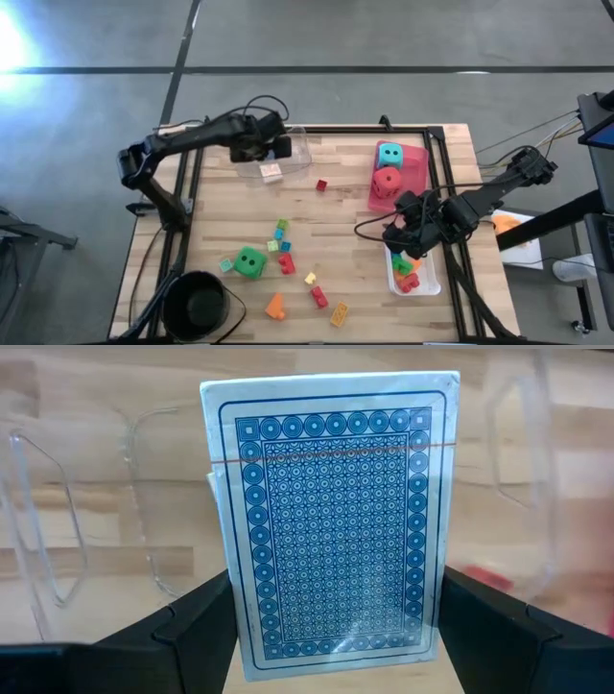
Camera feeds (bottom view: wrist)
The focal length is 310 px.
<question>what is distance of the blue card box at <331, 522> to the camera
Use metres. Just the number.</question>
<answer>0.08</answer>
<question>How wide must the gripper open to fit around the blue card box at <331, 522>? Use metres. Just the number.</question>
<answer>0.06</answer>
